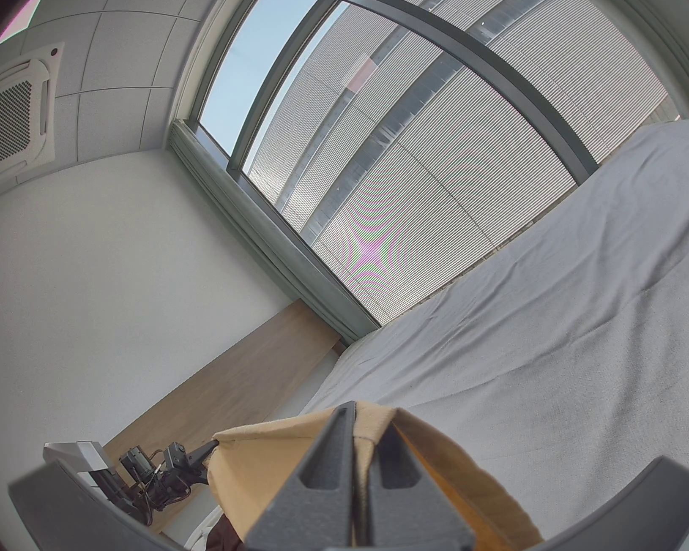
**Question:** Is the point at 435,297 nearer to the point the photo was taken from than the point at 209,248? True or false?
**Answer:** true

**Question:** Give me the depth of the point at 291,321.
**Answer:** 1.34 m

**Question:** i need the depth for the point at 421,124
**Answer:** 0.90 m

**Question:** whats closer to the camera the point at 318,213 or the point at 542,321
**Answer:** the point at 542,321

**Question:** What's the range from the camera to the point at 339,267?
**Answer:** 1.42 m

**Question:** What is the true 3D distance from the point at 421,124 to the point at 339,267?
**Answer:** 0.94 m

